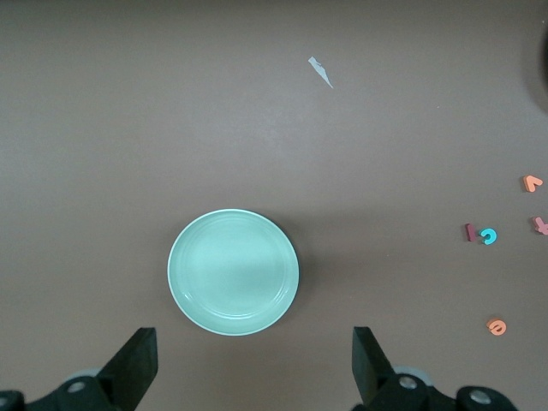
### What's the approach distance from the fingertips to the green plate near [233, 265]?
0.348 meters

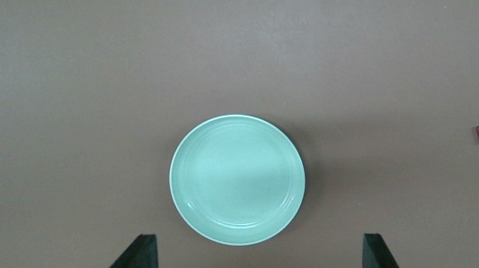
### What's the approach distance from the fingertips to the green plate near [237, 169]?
0.356 meters

